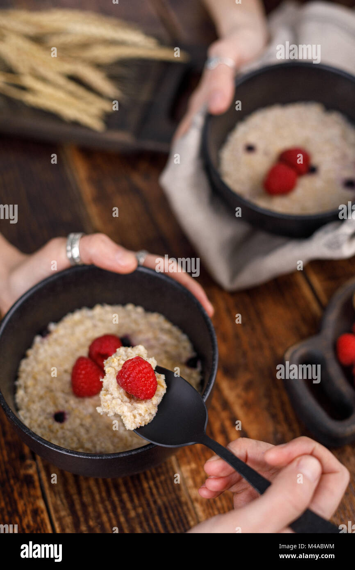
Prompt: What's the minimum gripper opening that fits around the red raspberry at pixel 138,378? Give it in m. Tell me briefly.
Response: The red raspberry at pixel 138,378: about 0.022 meters.

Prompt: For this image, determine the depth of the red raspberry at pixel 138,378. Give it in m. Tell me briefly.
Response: 0.474 meters.

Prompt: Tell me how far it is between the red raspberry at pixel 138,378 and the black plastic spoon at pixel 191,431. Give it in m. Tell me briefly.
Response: Roughly 0.048 meters.

